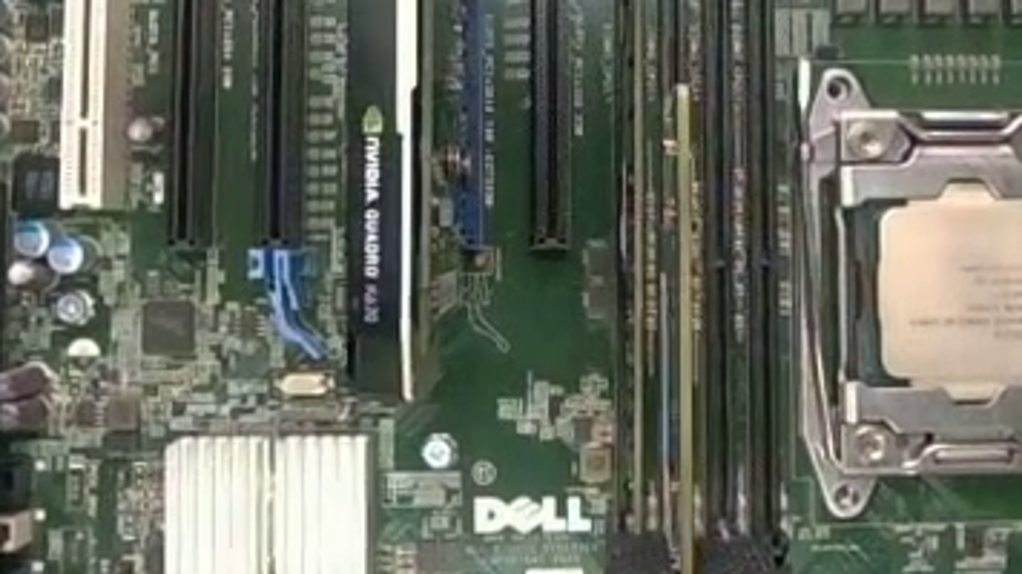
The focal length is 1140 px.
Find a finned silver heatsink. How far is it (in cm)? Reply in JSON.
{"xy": [262, 515], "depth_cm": 24.7}
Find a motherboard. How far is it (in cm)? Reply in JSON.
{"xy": [673, 104], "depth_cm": 25.9}
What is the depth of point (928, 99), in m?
0.269
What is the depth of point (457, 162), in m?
0.232
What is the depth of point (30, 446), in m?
0.255
